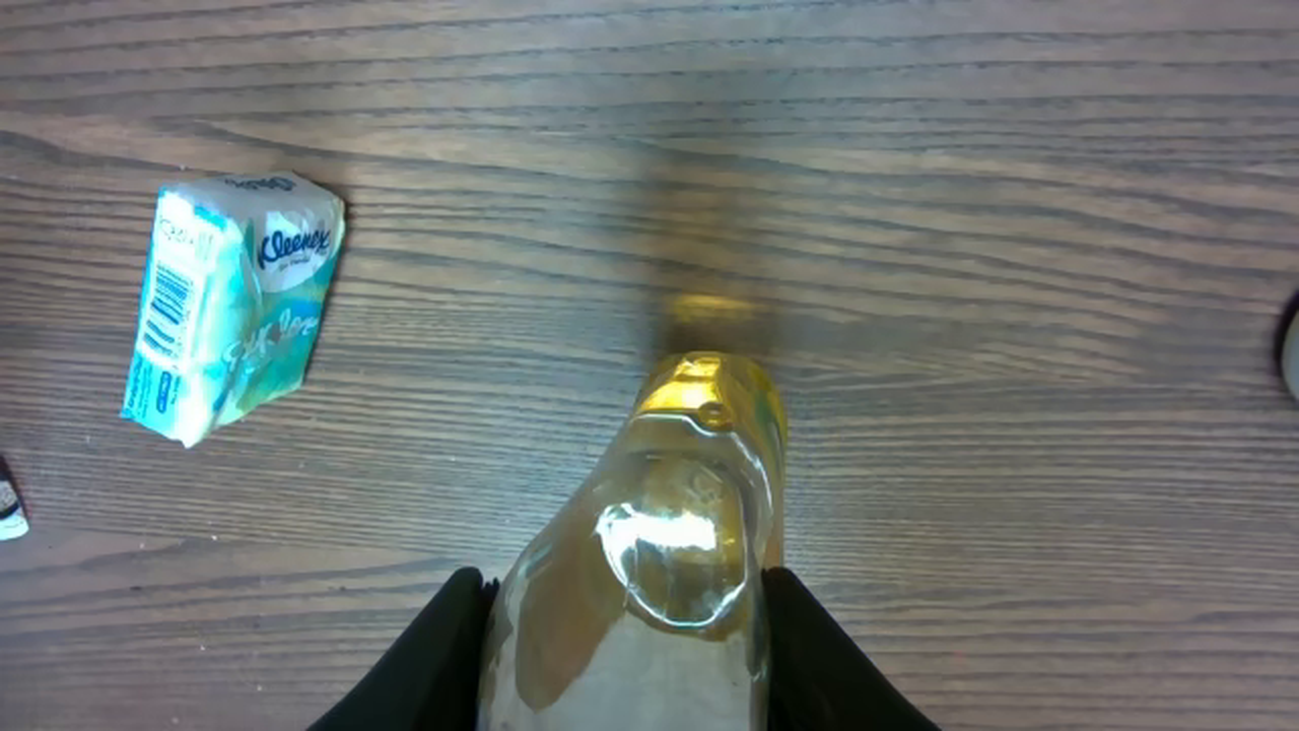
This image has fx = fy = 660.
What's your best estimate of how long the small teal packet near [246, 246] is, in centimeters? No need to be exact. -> 8
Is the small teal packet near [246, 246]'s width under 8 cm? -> Yes
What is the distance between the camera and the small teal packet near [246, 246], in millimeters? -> 168
